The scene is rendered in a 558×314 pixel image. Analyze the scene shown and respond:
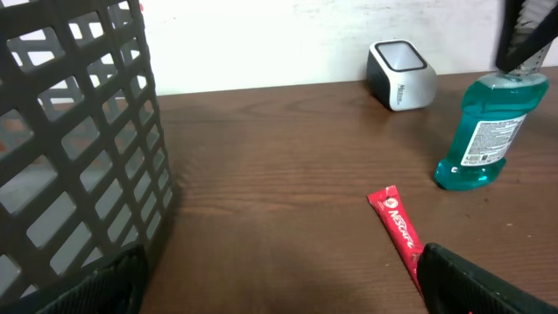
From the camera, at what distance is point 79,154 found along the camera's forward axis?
0.150 metres

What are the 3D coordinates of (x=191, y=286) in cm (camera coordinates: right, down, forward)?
(-7.9, 11.6, 25.4)

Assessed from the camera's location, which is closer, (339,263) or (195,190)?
(339,263)

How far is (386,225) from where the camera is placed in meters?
0.297

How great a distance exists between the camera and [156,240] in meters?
0.269

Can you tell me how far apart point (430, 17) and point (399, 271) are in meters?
0.501

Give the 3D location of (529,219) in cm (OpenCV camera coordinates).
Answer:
(26.9, 6.7, 30.0)

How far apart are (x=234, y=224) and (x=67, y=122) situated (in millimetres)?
200

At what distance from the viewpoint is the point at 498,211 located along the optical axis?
309 mm

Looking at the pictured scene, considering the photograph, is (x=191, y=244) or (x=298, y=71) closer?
(x=191, y=244)

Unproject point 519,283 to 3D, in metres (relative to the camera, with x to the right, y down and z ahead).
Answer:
(0.211, 0.111, 0.245)

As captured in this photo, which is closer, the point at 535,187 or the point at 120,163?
the point at 120,163

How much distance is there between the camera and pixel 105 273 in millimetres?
77

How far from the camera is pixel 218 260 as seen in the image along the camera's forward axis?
0.275 meters

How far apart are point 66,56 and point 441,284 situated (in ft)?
0.596

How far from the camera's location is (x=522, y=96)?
0.819 ft

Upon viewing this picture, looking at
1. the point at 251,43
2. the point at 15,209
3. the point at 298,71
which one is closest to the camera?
the point at 15,209

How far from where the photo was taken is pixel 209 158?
408 mm

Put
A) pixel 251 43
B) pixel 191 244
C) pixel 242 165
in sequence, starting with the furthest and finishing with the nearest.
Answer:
1. pixel 251 43
2. pixel 242 165
3. pixel 191 244

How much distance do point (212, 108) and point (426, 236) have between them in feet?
1.329

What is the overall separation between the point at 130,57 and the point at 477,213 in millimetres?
366

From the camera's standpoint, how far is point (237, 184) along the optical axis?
36.1 cm

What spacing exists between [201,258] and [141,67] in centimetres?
18.1
